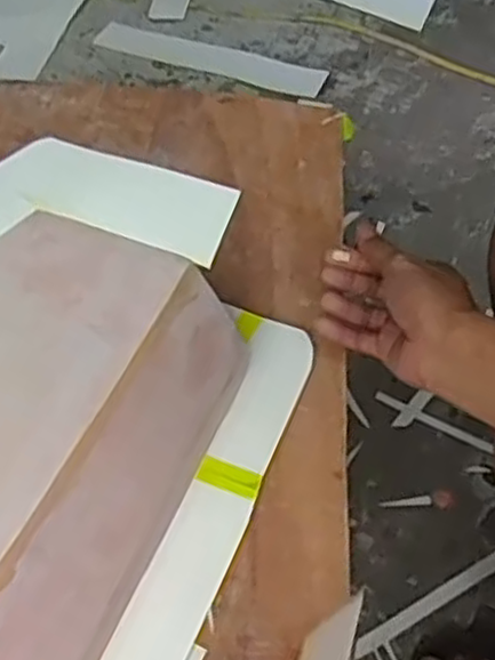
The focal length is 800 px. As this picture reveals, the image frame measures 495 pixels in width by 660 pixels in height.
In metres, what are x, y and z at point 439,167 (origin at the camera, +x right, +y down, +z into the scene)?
(0.251, -0.213, 1.022)

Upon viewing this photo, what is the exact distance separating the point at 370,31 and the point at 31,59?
0.52 meters

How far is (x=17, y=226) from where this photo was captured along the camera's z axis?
1.663ft

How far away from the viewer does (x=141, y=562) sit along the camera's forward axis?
1.540 feet

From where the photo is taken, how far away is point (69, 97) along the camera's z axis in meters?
0.79

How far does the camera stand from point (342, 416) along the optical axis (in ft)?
1.85

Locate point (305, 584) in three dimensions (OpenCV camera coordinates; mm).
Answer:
(36, 158, 508)

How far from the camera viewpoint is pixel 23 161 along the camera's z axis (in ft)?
1.71

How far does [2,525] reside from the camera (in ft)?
1.32

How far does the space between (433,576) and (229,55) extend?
31.48 inches

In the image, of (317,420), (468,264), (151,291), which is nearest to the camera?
(151,291)

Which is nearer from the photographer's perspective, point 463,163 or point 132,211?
point 132,211

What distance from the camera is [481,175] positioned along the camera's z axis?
1.01 meters

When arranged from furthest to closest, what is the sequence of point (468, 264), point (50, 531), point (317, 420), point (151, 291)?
point (468, 264) → point (317, 420) → point (151, 291) → point (50, 531)

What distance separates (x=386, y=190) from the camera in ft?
3.32

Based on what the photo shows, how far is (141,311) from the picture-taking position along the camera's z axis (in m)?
0.46

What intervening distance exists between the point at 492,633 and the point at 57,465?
1.517 feet

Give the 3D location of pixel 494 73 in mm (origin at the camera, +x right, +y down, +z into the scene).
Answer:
(354, -368, 1109)

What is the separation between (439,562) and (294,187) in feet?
1.20

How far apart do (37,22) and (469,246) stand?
0.77m

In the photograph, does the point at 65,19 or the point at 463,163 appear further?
the point at 65,19

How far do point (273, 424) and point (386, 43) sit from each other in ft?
2.63
